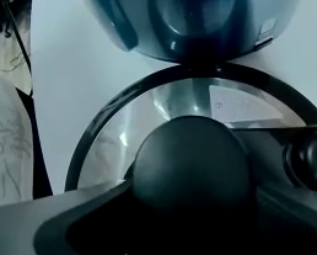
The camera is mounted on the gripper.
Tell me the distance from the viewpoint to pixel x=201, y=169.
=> It's 96 mm away.
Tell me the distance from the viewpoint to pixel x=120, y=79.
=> It's 222 mm away.
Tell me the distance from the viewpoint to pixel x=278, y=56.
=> It's 173 mm away.
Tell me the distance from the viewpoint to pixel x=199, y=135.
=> It's 99 mm away.
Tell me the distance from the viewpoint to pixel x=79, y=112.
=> It's 227 mm away.
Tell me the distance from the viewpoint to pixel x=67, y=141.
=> It's 222 mm away.
